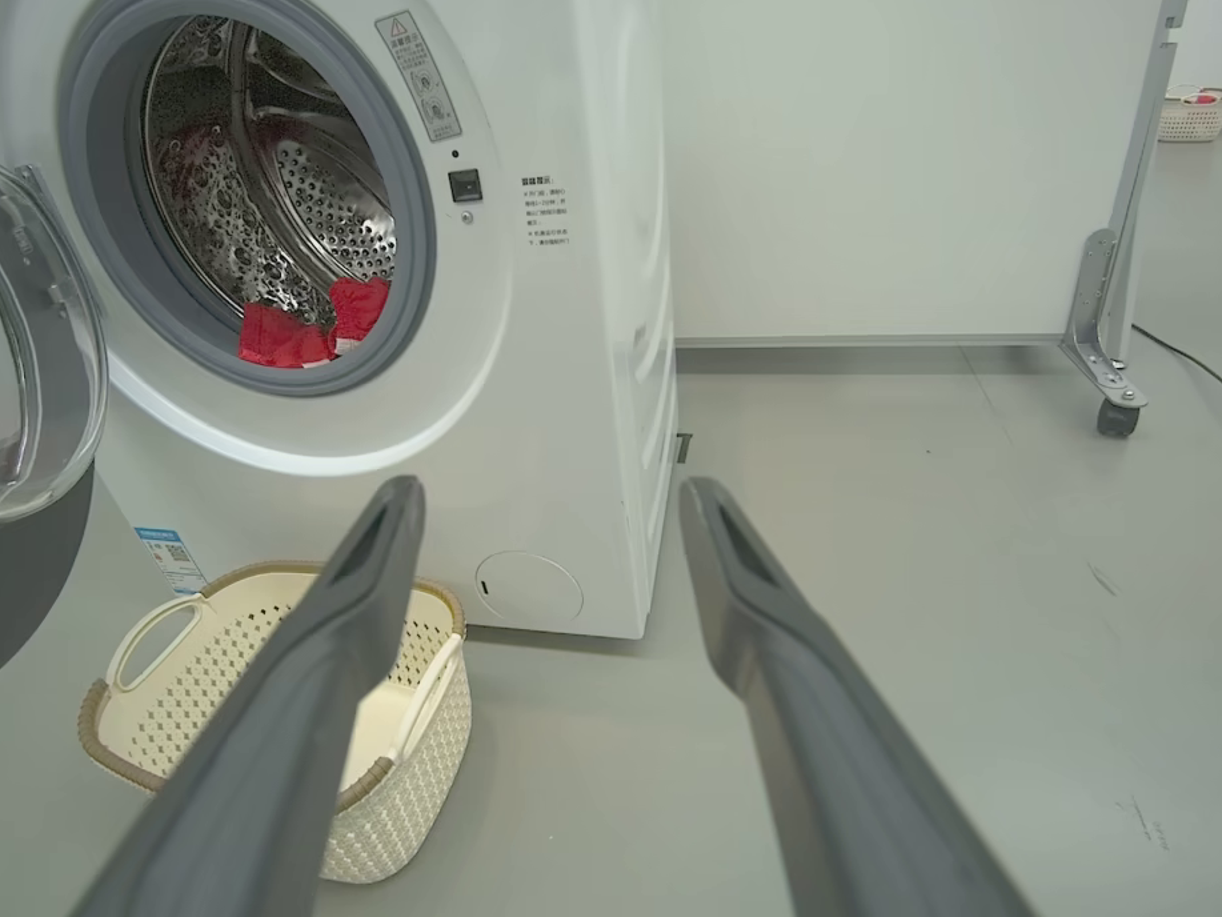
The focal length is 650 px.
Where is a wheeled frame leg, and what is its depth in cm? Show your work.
Position in the image: (1121, 408)
Edges: (1083, 259), (1115, 436)
Span in pixels = sqrt((1115 - 1083)^2 + (436 - 259)^2) = 180 px
Real span ≈ 24.2 cm
Depth = focal length * real span / span in pixels = 650 * 24.2 / 180 = 87.4 cm
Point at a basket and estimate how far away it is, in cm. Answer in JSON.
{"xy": [144, 715], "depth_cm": 55.4}
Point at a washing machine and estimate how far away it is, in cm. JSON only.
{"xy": [280, 279], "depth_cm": 65.7}
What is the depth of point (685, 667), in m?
0.631
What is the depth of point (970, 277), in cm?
89.9
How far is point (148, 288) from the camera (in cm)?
59.7
